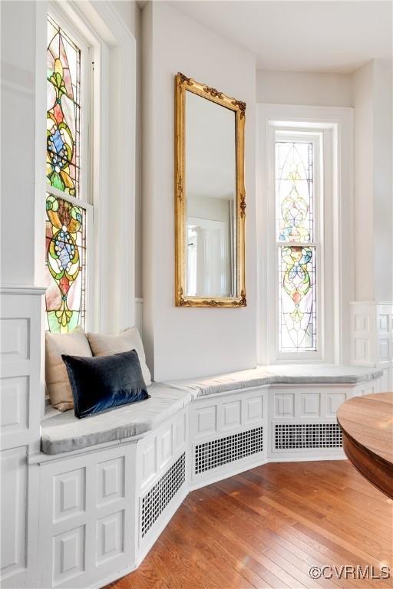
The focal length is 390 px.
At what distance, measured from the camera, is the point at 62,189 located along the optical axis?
219cm

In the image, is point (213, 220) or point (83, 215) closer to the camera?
point (83, 215)

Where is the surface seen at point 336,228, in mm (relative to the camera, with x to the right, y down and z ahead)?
(1263, -592, 3545)

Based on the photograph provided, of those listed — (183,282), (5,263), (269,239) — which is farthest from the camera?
(269,239)

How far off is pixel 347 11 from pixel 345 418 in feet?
9.83

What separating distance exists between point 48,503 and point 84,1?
98.2 inches

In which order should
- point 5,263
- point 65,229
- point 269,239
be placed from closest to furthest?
point 5,263
point 65,229
point 269,239

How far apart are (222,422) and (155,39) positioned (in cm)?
259

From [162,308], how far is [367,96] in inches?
104

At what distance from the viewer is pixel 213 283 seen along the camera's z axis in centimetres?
289

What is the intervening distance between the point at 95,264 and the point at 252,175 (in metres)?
1.53

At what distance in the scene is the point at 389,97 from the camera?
3496 mm

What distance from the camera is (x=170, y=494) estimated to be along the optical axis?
7.06ft

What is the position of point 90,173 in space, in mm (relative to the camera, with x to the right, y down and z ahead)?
(-656, -751, 2443)

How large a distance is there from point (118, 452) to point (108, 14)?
2408 mm

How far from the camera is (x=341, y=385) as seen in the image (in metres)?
2.94

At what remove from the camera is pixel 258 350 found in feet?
11.2

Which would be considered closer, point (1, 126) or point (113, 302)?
point (1, 126)

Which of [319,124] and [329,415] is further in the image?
[319,124]

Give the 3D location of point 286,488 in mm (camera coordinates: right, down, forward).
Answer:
(557, 1203, 2430)

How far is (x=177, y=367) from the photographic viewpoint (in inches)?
107

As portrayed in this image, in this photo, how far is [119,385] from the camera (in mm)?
1921

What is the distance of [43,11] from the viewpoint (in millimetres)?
1789
